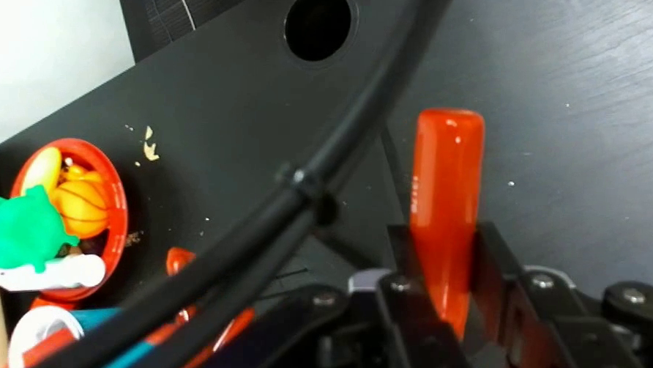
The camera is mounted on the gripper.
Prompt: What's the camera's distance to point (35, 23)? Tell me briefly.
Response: Somewhere near 48.7 in.

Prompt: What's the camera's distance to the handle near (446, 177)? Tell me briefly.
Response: Somewhere near 6.4 in.

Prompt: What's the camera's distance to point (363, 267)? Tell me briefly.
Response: Somewhere near 19.5 in.

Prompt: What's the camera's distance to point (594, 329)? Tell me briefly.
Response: Somewhere near 3.9 in.

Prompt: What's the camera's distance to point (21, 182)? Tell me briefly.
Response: Somewhere near 23.3 in.

